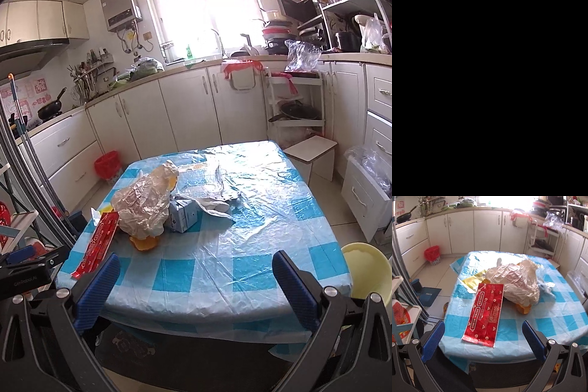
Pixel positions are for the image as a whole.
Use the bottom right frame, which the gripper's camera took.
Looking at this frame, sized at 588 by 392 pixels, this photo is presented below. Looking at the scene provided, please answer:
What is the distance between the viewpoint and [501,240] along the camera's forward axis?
3.891ft

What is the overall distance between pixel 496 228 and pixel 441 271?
0.92 metres

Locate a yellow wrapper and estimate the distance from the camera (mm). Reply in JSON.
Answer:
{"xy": [474, 279], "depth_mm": 318}

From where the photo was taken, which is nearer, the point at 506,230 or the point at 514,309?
the point at 514,309

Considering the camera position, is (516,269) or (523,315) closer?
(523,315)

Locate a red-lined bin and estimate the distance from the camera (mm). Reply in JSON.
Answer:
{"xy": [431, 255], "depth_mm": 1089}

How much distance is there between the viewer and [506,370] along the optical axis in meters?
0.43

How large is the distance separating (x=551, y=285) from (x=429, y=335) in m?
0.39

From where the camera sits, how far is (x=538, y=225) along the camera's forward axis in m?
0.79

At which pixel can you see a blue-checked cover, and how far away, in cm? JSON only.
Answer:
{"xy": [514, 333], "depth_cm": 19.6}

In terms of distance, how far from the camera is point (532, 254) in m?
1.09

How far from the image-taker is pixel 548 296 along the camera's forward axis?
0.29m

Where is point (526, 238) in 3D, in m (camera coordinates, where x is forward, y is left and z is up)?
(1.108, -0.531, 0.778)

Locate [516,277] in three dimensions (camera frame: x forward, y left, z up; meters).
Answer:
(0.240, -0.070, 0.044)

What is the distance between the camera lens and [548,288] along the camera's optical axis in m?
0.30

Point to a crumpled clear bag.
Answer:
[516, 283]

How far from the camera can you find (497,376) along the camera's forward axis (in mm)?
407

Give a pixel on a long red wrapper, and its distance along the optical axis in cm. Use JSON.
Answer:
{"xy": [485, 313], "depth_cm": 21.1}

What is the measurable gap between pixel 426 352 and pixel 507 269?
0.26m

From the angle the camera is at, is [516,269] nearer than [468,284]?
Yes

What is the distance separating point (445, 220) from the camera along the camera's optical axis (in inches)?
36.49

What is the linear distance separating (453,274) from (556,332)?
1.11 meters
